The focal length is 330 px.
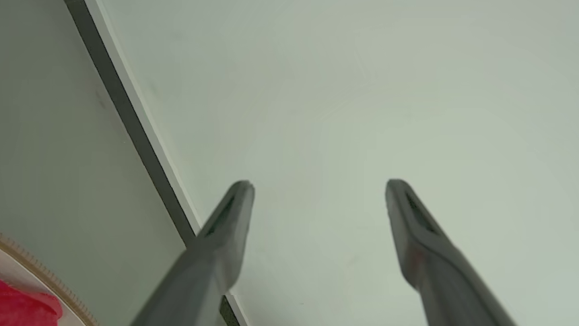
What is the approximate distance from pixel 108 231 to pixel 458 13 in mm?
775

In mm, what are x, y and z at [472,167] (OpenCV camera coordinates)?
(399, 10, 690)

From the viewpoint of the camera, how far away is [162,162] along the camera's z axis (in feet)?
2.52

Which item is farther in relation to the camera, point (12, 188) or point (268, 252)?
point (268, 252)

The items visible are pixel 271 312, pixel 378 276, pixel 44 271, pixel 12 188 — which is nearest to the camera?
pixel 44 271

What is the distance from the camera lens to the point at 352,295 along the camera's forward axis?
89.5 centimetres

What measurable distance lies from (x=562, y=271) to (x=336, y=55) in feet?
2.58

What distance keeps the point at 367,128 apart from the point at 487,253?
0.45m

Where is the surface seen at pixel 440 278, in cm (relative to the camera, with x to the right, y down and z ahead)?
(3.3, 2.5, 6.9)

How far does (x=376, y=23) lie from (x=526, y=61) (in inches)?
11.56

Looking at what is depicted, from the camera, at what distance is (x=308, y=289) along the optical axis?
0.91 metres

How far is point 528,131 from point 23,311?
2.792 ft

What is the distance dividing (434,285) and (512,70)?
0.69 meters

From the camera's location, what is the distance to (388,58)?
617 millimetres

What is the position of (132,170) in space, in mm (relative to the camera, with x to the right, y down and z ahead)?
(-348, 17, 756)

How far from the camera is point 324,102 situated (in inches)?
26.43

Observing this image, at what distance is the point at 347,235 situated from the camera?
0.81 m

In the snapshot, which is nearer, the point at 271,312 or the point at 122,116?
the point at 122,116

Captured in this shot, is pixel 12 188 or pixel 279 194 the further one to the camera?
pixel 279 194

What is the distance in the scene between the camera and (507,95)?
24.18 inches

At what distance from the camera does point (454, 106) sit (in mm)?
638

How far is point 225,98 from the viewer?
0.70 m

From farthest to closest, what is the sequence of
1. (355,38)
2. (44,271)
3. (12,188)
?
(355,38), (12,188), (44,271)
